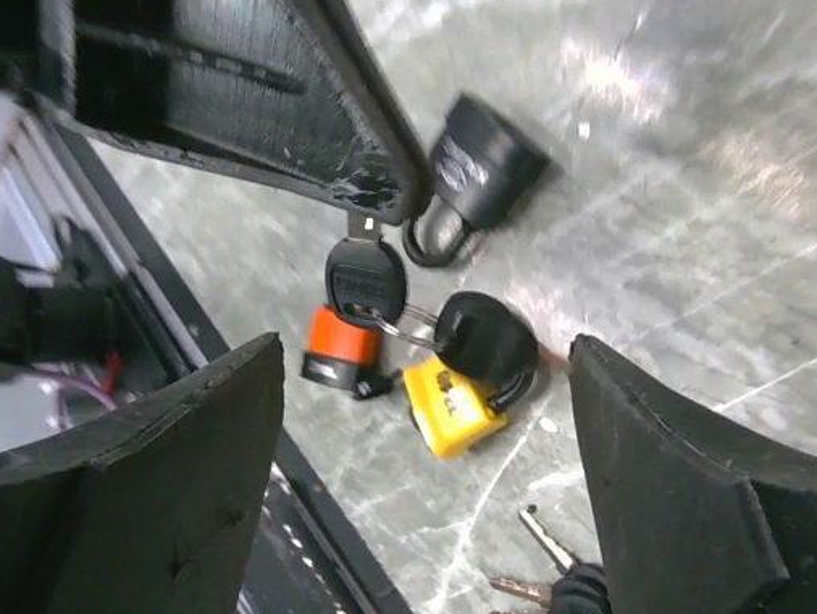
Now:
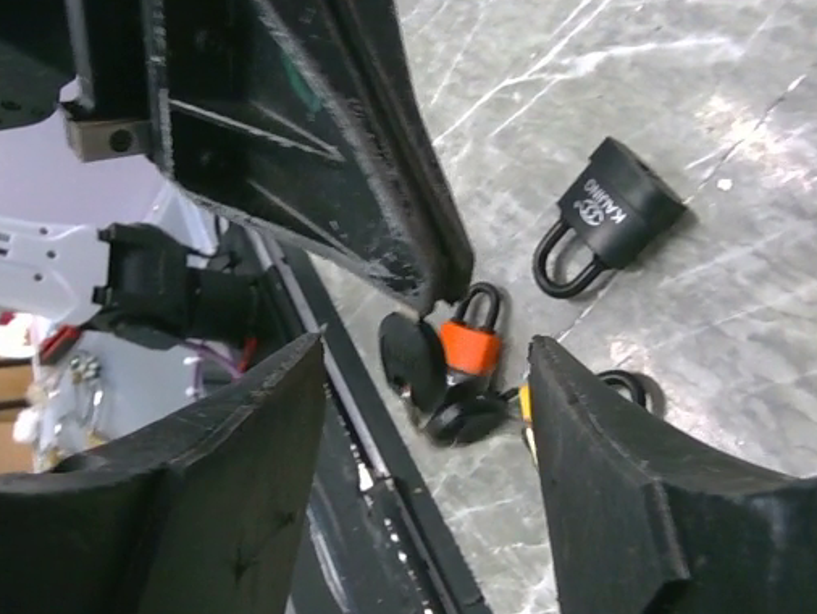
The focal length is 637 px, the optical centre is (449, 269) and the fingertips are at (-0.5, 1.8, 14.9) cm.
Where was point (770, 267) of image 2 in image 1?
[638, 211]
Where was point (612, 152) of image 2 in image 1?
[469, 110]
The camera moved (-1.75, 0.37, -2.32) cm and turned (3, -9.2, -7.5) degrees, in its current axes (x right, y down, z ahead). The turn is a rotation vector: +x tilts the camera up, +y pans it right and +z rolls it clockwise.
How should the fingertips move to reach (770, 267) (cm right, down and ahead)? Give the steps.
Match in image 1: (638, 211)
Lens distortion: small, but there's too little parallax to triangulate reliably
Depth ≈ 29.4 cm
Right of the camera ≈ 15.0 cm
Down from the camera ≈ -0.1 cm
From the fingertips = (right, down, depth) - fingertips = (15.0, -0.1, 29.4) - (-0.5, 1.8, 14.9) = (15.5, -1.9, 14.5) cm
If I closed now, would that point be between the fingertips? no
